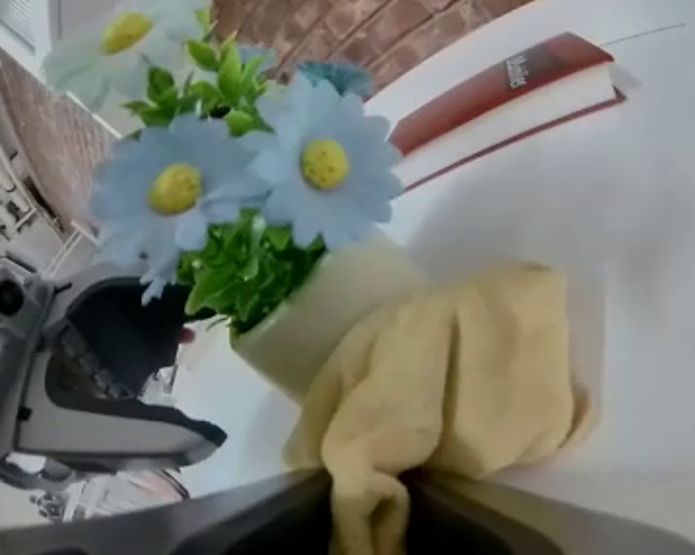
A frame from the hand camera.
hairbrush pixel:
Hairbrush not visible
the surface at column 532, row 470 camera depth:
0.090 m
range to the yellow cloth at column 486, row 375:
0.097 m
